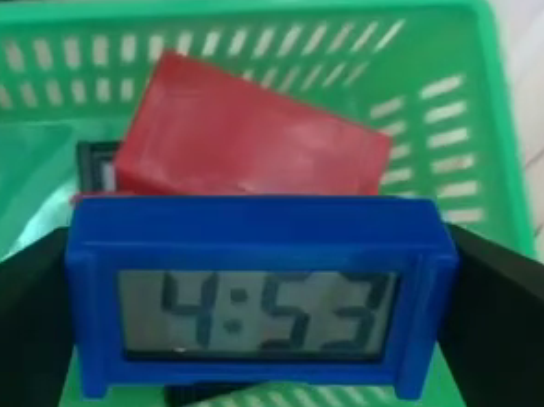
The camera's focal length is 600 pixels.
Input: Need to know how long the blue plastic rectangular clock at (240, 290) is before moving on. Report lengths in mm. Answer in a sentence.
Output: My estimate is 60 millimetres.
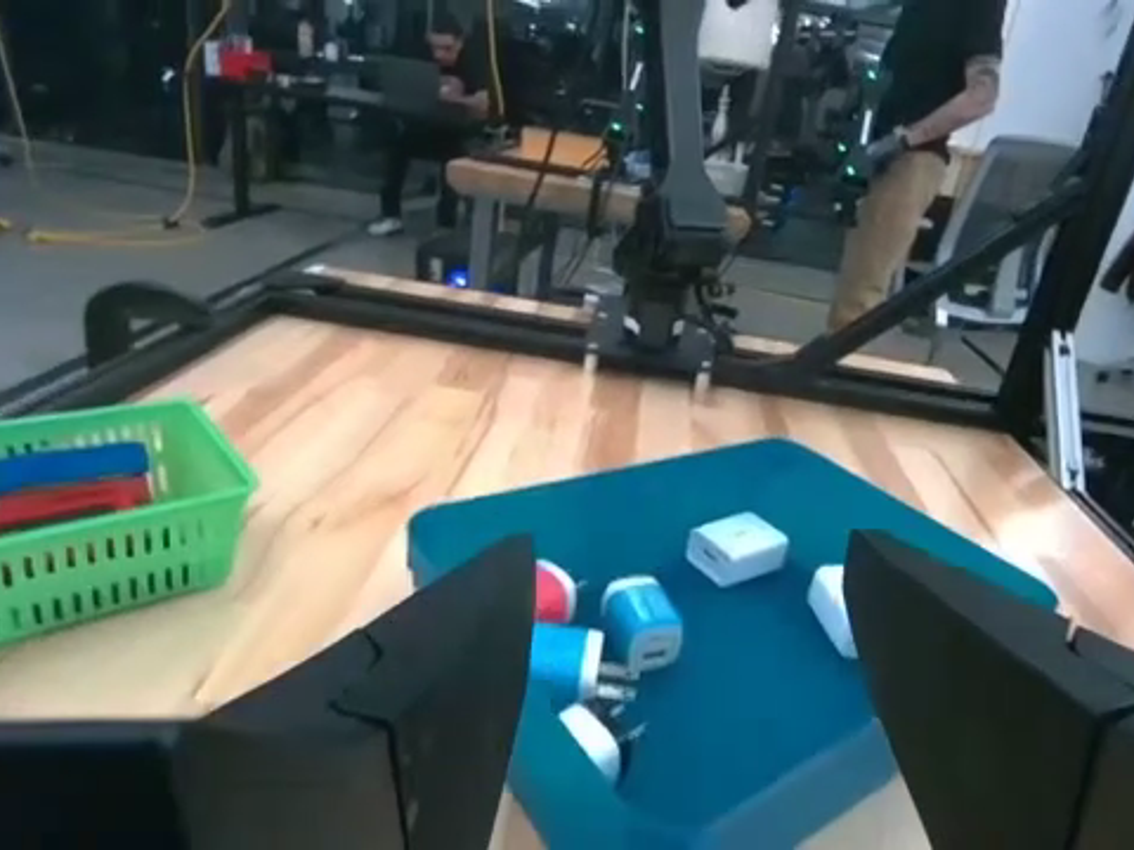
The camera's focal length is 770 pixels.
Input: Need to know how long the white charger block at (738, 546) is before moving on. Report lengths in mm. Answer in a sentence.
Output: My estimate is 56 millimetres.
